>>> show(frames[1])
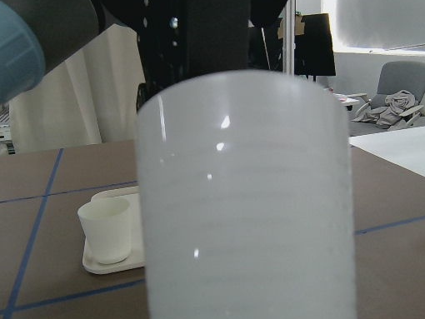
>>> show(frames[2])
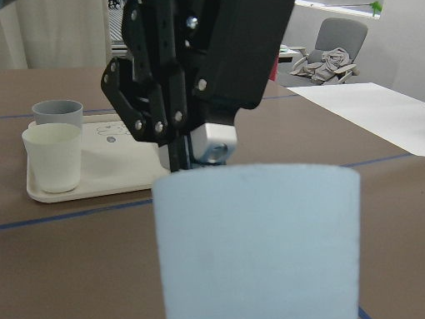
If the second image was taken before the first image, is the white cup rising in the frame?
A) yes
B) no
B)

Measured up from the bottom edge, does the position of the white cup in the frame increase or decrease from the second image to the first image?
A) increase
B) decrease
B)

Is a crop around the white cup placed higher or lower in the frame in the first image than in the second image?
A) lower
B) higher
A)

